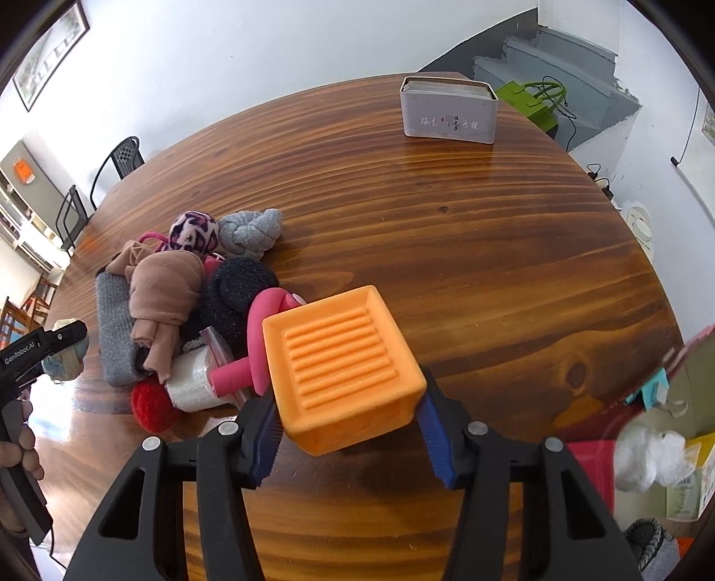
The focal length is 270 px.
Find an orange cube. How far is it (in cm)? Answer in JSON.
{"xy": [348, 380], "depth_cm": 9.9}
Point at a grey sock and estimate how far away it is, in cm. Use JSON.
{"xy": [123, 358], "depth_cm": 12.8}
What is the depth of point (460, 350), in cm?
15.2
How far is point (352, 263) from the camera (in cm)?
19.6
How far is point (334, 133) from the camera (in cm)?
30.6
